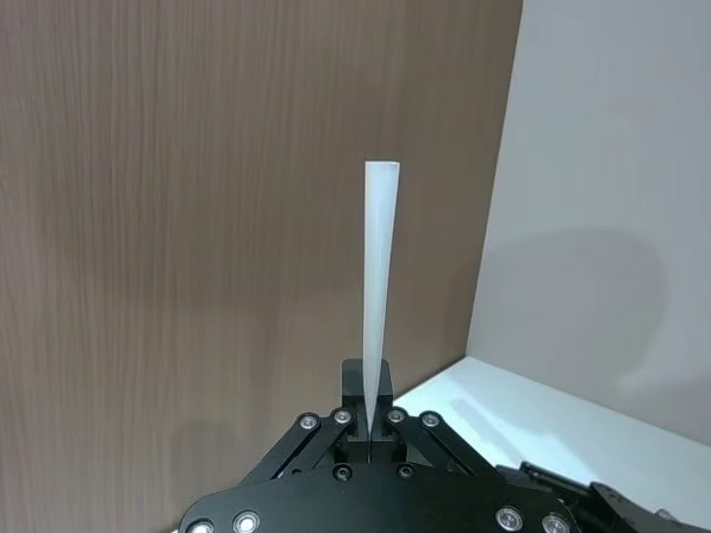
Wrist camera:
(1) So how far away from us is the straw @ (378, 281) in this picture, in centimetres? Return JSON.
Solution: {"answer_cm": 15.0}
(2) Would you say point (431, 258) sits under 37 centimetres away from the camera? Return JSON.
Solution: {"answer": false}
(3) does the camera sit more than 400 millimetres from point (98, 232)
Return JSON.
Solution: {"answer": false}
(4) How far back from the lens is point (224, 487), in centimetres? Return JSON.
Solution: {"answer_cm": 45.2}
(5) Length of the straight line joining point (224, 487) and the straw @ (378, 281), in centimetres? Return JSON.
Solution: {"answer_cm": 39.3}
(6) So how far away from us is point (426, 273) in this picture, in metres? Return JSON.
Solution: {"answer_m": 0.665}
